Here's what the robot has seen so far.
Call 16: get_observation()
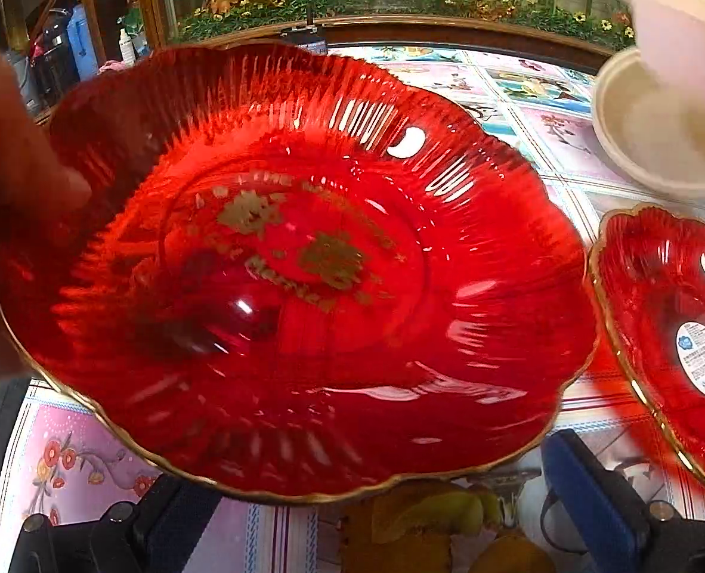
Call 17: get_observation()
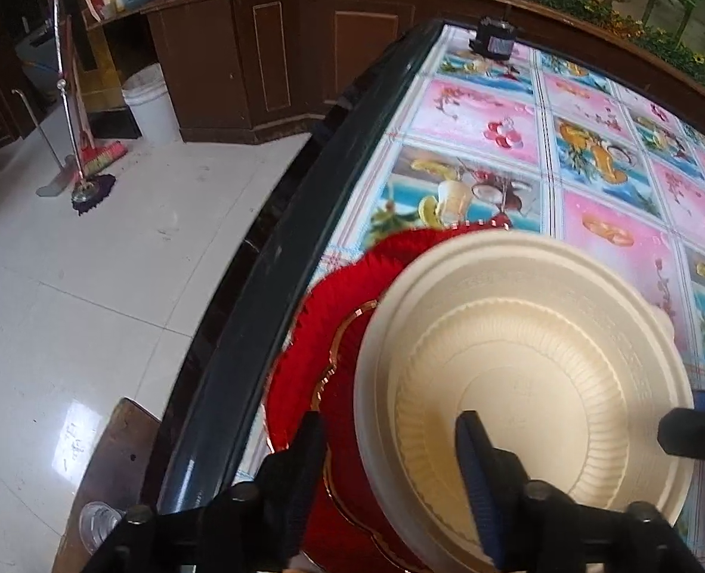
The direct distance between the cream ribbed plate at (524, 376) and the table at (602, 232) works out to 19 cm.
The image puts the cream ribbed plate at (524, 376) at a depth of 15 cm.
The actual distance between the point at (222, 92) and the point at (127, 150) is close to 72 cm.
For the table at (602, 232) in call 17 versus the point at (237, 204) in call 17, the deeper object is the point at (237, 204) in call 17.
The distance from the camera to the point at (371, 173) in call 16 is 20 cm.
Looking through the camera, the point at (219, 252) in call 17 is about 119 cm away.
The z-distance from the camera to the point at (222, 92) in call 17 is 130 cm.
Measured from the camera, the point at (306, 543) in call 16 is 9 cm away.
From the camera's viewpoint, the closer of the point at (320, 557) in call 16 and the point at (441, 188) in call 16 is the point at (320, 557) in call 16.
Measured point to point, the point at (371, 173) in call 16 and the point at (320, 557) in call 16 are 18 cm apart.
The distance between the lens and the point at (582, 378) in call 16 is 12 cm.
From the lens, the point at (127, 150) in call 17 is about 159 cm away.
